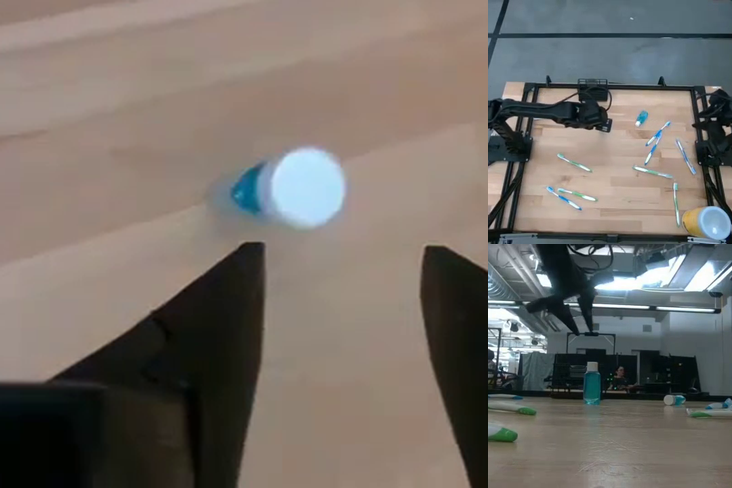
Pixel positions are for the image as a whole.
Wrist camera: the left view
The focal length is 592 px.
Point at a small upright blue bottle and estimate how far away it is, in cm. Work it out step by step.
Pixel: (286, 190)
Endpoints: (275, 158), (305, 229)
Size in the image = sqrt((305 - 275)^2 + (229 - 158)^2) = 77 px
Real size: about 2.2 cm
Distance = focal length * real size / size in the image = 592 * 2.2 / 77 = 16.9 cm
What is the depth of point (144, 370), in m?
0.061
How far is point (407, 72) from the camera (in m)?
0.283
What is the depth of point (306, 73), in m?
0.271
